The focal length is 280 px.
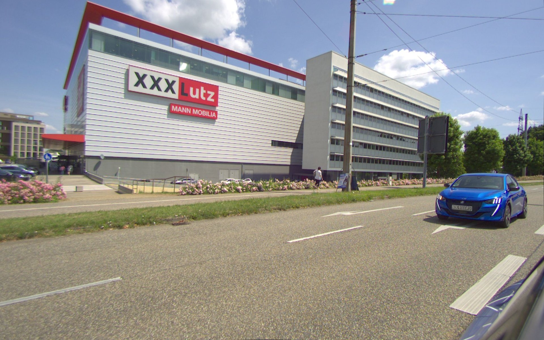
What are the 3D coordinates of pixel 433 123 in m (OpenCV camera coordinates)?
(12.91, -3.28, 22.01)

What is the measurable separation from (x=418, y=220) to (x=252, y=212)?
5.15 meters

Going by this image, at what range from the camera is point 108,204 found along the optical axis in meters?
9.65

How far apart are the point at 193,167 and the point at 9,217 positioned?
53147 millimetres

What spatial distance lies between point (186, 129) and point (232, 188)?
150ft

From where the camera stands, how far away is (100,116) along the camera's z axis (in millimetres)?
48098

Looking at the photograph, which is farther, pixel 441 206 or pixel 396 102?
pixel 396 102

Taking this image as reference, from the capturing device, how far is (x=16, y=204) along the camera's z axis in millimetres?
9302

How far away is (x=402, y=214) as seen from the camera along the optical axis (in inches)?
385

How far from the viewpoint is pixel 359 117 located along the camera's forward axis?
66549 mm

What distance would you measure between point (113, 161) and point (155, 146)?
25.3ft

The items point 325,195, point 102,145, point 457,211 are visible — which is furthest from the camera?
point 102,145

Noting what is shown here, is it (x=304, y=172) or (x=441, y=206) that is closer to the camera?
(x=441, y=206)

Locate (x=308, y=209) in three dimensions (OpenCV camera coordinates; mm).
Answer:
(1532, 1544, 10581)

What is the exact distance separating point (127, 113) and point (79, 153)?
12.2 meters

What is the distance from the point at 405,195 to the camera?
1614cm

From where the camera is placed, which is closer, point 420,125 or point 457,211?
point 457,211

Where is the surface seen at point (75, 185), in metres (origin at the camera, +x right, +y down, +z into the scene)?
(-21.32, 1.99, 31.13)

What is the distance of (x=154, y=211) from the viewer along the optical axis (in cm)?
803

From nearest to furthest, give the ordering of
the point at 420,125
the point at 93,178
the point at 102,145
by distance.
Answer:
the point at 420,125, the point at 93,178, the point at 102,145

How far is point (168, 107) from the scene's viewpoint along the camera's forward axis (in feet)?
181

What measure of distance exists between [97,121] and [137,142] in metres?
7.00

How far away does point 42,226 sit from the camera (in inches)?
242
